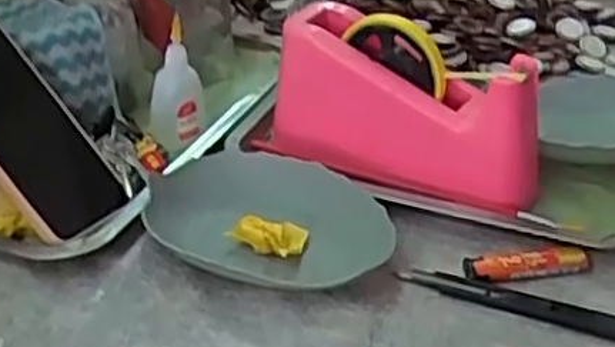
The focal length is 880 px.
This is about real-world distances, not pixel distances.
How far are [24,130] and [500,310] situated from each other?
32.1 centimetres

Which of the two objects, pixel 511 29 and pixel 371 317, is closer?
pixel 371 317

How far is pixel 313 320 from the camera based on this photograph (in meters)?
0.52

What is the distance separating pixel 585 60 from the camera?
78.8 cm

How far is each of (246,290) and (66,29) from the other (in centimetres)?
22.7

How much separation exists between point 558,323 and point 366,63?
21.2 centimetres

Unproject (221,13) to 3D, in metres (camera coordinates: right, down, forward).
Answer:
(-0.069, -0.130, 0.721)

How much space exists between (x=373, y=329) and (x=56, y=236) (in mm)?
202

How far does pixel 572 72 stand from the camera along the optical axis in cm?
77.2

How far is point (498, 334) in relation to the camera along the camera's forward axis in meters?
0.51

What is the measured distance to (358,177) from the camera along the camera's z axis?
0.63 metres

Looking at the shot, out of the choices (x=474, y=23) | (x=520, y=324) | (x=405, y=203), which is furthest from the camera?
(x=474, y=23)

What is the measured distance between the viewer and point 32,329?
0.51 metres

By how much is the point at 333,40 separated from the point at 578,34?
30.4 centimetres

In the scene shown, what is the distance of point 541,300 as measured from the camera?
0.53 m

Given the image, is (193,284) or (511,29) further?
(511,29)

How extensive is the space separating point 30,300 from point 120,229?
68 millimetres

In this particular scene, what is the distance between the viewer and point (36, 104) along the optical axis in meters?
0.59

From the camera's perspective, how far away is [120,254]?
0.56 metres

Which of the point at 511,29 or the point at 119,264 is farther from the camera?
the point at 511,29

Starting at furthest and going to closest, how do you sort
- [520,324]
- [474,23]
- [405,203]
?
[474,23]
[405,203]
[520,324]

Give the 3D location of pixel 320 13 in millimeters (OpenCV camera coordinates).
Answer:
(9, -115, 636)

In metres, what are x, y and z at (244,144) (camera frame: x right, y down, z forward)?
(-0.046, -0.021, 0.646)
